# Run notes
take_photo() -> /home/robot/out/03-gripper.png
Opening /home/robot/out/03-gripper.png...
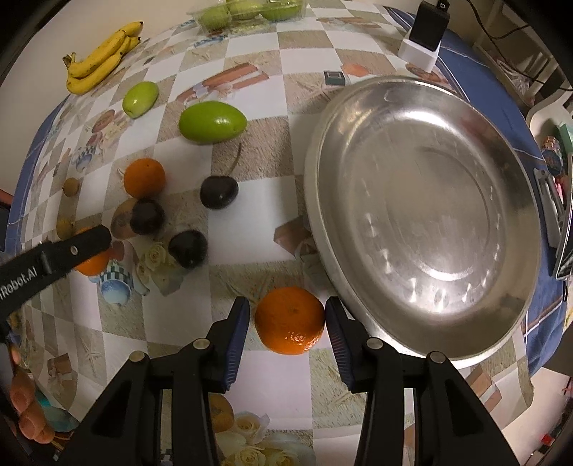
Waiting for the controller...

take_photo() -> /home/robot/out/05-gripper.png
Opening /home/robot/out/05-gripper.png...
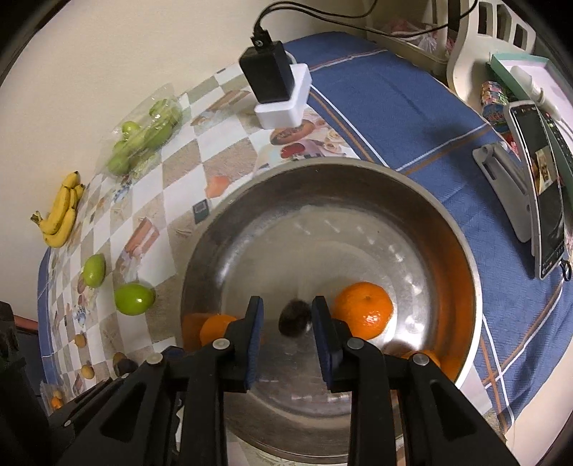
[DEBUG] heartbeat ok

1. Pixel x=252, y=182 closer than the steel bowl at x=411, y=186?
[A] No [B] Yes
A
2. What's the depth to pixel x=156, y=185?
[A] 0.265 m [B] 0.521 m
A
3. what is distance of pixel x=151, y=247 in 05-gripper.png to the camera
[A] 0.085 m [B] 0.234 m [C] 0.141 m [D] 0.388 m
B
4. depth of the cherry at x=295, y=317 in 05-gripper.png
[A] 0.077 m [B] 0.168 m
B
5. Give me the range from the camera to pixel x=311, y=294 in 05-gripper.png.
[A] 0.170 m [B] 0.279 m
A
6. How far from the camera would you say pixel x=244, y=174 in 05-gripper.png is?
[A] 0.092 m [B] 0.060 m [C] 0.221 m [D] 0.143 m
C
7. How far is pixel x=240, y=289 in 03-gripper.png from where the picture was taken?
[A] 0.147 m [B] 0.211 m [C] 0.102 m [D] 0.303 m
A
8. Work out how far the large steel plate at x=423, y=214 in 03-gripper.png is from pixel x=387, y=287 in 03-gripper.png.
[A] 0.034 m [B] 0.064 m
B
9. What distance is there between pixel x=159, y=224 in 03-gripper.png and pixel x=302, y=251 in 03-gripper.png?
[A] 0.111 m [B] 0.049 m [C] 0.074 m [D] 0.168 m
A
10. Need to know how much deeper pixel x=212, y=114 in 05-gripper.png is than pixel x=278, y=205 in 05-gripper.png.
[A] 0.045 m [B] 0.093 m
B
